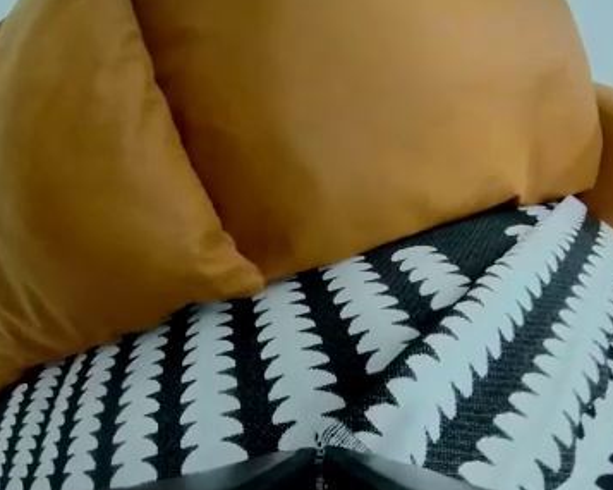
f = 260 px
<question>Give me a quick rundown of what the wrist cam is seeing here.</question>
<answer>Close-up of plump mustard-orange cushions sitting on a black and white patterned fabric with scalloped stripes. The fabric has a fold on the right side, and dark gripper tips show at the bottom edge. A bit of pale background is visible in the top corners.</answer>
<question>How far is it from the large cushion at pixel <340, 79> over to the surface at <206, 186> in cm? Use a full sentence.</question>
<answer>The vector from the large cushion at pixel <340, 79> to the surface at <206, 186> has a length of 12.4 cm.</answer>
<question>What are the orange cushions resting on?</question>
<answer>They're resting on the black and white patterned fabric.</answer>
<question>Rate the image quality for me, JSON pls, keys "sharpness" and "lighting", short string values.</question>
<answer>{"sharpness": "somewhat soft", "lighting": "dim to moderate, no harsh glare"}</answer>
